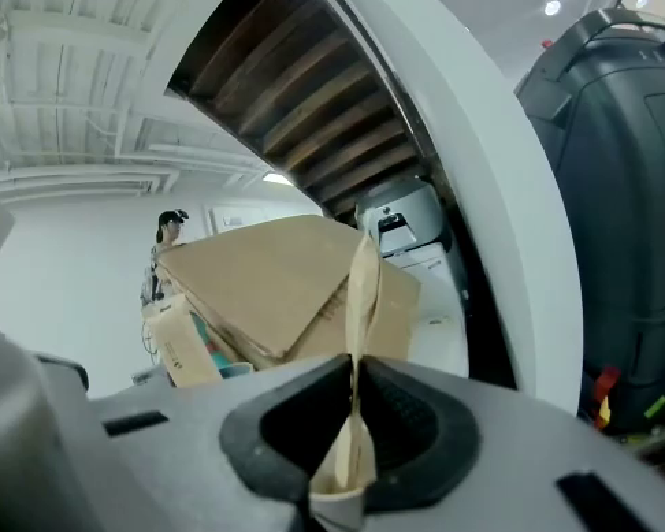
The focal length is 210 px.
1. Could you tell me how far apart the surface at [240, 160] and the surface at [394, 219] really are? Reply in plain English.
The distance is about 2.19 m.
2. How far off is the surface at [394, 219] from whoever took this picture? Reply in plain English.
Close to 1.08 m.
3. the depth at the surface at [383, 156]? Reply in plain English.
1.78 m, roughly.
4. What is the true 3D distance from the surface at [508, 179] to the surface at [383, 156]? Reply in plain English.
Just about 1.82 m.
5. Of the surface at [262, 118] and the surface at [508, 179], which one is farther from the camera? Reply in plain English.
The surface at [262, 118] is more distant.
6. If I drew a straight line from the surface at [439, 77] to the surface at [219, 122], how long would it be? Reply in plain English.
About 1.80 m.
7. what is distance of the surface at [240, 160] to the camera
Reply in plain English.
The camera is 2.31 m from the surface at [240, 160].
8. Is the surface at [439, 77] more in the foreground than the surface at [219, 122]? Answer yes or no.
yes
